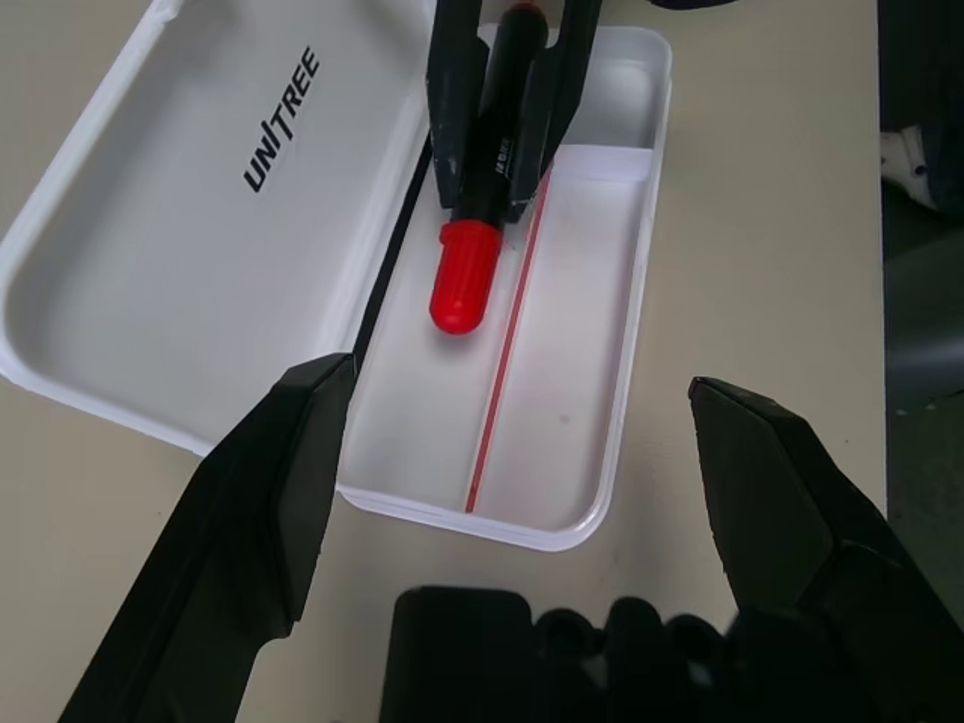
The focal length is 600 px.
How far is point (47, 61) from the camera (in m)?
0.306
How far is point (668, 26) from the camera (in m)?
0.252
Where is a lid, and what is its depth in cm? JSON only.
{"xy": [192, 252], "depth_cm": 15.3}
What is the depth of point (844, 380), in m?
0.179
